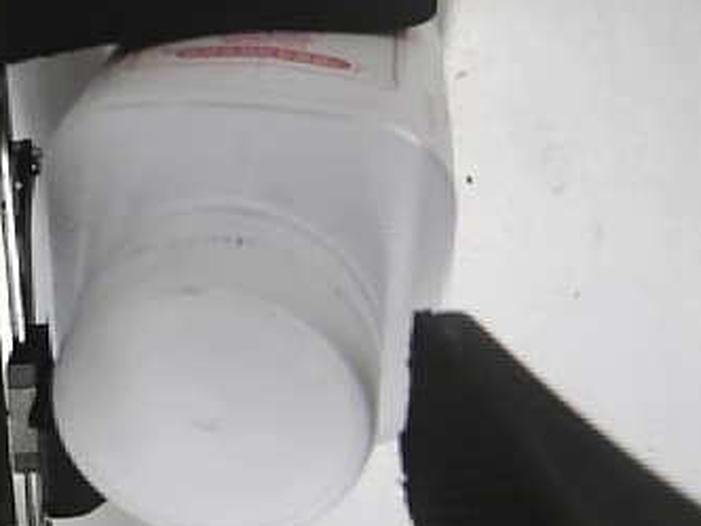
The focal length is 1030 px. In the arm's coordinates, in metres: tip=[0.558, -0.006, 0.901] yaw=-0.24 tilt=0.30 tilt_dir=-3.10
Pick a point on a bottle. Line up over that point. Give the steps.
Bottle: at (248, 189)
Spot straight below the gripper: (204, 394)
Error right in the image ≈ 0.001 m
Error up in the image ≈ 0.019 m
Image right, in the arm's axes = (cos(yaw), sin(yaw)) = (cos(-0.24), sin(-0.24)) = (0.971, -0.238)
Image up, in the arm's axes = (-sin(yaw), cos(yaw)) = (0.238, 0.971)
Move = error right × image right + error up × image up = 0.001 × (0.971, -0.238) + 0.019 × (0.238, 0.971) = (0.005, 0.018) m
New position = tip + move = (0.558, -0.006) + (0.005, 0.018) = (0.563, 0.012) m
Distance to move = √(0.005² + 0.018²) = 0.019 m
Lined up before moving (within 0.02 m)? 0.019 < 0.02, so yes
